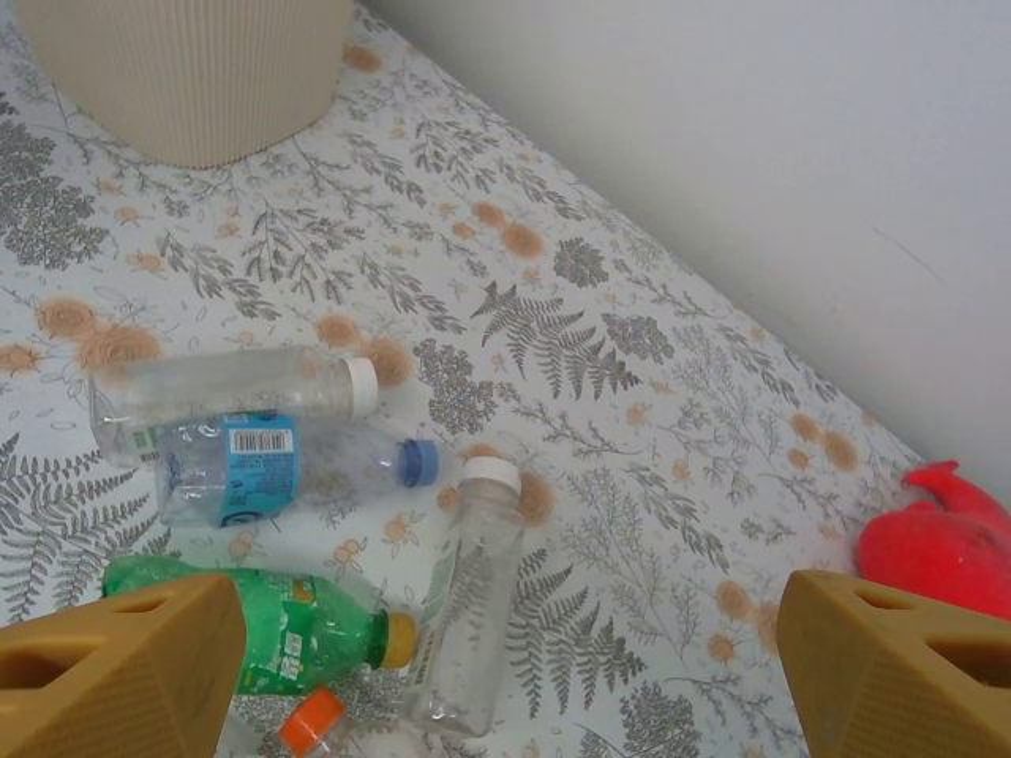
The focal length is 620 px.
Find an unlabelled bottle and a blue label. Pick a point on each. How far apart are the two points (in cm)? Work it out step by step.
Unlabelled bottle: pixel (454, 678), depth ≈ 31.6 cm
Blue label: pixel (261, 441), depth ≈ 33.3 cm
Difference across the image ≈ 15.9 cm
Depth difference = 33.3 − 31.6 = 1.7 cm
Total distance = √(difference across the image² + depth difference²) = √(15.9² + 1.7²) = 16.0 cm
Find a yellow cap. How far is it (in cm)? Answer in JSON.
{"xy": [402, 643], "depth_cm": 34.6}
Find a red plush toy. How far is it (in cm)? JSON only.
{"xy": [945, 553], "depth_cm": 45.0}
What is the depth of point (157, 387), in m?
0.330
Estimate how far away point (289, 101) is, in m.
0.508
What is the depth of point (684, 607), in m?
0.451
